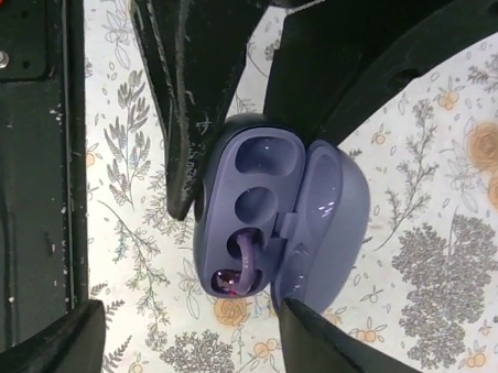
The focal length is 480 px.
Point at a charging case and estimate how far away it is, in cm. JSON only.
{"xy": [284, 194], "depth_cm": 14.9}
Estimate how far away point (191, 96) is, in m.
0.13
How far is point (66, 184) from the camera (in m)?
0.39
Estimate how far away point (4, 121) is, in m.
0.38
